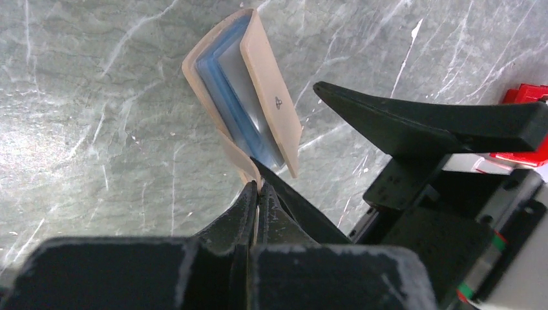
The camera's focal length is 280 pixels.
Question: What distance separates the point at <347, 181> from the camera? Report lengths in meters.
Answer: 0.338m.

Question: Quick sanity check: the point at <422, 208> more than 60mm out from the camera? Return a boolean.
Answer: True

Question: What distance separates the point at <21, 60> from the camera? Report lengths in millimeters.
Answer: 150mm.

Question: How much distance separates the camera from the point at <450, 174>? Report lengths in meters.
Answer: 0.159m.

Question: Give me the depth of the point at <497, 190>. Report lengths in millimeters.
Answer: 125mm.

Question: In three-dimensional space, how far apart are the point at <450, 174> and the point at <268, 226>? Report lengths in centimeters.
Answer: 12.6cm.

